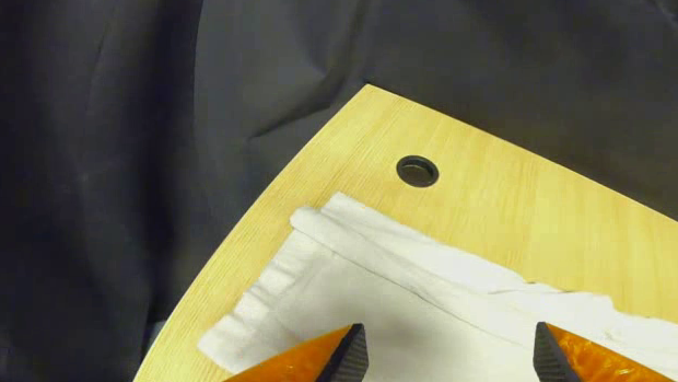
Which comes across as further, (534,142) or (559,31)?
(534,142)

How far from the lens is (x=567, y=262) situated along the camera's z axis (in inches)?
9.49

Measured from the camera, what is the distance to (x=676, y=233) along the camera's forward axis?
0.271m

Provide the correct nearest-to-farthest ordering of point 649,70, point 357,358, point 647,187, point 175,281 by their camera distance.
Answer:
point 357,358
point 649,70
point 647,187
point 175,281

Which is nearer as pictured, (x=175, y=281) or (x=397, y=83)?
(x=397, y=83)

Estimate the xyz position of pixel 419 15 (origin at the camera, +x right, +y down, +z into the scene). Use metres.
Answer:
(0.060, -0.175, 0.268)

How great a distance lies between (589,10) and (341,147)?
0.251 meters

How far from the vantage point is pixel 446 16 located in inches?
10.19

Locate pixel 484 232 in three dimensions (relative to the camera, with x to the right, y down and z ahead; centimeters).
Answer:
(11.4, 3.8, 25.8)

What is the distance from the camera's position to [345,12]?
0.911 ft

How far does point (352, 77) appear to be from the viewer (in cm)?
34.7

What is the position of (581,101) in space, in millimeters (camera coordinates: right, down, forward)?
(227, -102, 267)

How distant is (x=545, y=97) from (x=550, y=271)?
19.1 cm

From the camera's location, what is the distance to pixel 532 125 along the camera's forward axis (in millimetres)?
317

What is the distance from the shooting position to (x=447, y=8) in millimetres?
252

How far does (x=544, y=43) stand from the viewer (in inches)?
9.42

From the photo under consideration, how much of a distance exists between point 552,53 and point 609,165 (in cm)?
17.7

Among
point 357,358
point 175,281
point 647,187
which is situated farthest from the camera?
point 175,281

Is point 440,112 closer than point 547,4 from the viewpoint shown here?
No

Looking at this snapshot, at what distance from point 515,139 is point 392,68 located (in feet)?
0.528

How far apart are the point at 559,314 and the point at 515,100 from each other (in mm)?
234

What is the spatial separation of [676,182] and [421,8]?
1.218 feet

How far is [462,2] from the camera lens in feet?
0.795
